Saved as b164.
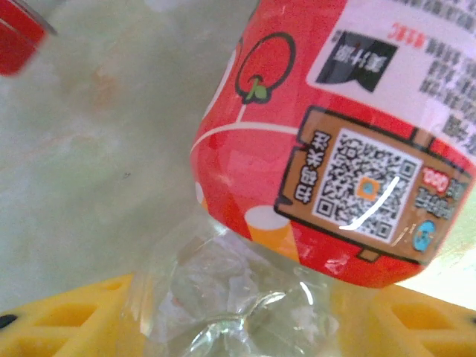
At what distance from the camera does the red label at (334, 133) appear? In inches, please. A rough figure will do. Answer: about 2 inches
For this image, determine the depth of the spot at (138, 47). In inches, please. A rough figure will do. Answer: about 4 inches
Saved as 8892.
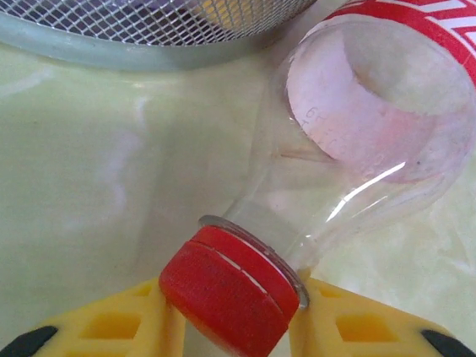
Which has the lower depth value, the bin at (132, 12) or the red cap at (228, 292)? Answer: the red cap
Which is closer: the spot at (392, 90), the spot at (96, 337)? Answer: the spot at (96, 337)
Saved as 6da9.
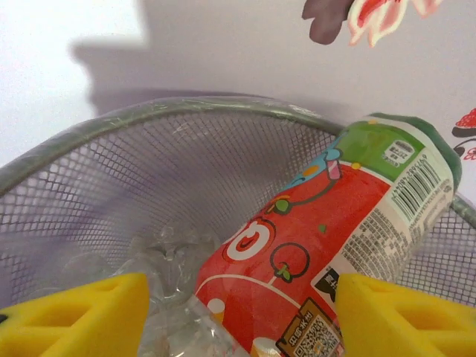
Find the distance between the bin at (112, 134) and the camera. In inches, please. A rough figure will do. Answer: about 5 inches
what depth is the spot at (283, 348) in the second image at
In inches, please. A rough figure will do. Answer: about 4 inches
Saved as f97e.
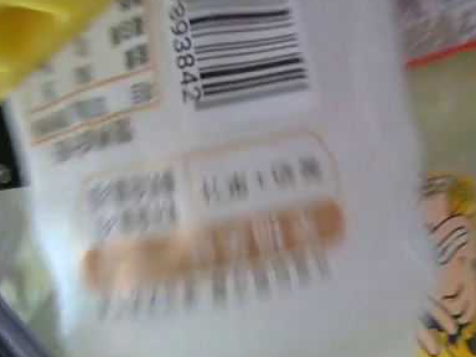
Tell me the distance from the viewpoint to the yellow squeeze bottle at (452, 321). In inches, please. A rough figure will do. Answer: about 7 inches
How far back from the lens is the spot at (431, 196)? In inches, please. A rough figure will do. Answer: about 7 inches
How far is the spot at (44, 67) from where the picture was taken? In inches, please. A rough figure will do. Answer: about 3 inches
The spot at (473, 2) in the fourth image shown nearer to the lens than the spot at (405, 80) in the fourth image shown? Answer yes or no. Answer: yes
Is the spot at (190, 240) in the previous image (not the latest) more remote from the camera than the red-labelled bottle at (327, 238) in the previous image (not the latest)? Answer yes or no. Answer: yes
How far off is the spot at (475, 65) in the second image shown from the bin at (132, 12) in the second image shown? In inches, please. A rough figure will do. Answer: about 4 inches
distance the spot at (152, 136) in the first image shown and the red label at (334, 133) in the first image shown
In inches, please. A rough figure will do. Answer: about 3 inches
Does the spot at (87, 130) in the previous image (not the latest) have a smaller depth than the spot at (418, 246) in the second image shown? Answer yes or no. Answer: yes
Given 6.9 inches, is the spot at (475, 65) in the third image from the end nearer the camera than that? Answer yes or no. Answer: yes
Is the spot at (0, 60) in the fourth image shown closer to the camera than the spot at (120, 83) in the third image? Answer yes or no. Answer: yes
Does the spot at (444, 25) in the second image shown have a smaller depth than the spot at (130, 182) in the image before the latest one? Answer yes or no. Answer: yes
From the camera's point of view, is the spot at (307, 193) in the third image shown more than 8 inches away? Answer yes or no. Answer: no
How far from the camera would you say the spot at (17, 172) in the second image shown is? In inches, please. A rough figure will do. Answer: about 4 inches
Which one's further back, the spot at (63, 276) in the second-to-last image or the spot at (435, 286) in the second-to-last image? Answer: the spot at (435, 286) in the second-to-last image
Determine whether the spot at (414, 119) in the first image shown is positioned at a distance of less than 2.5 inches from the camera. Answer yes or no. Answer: yes
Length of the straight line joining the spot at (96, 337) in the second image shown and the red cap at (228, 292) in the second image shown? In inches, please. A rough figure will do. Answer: about 1 inch
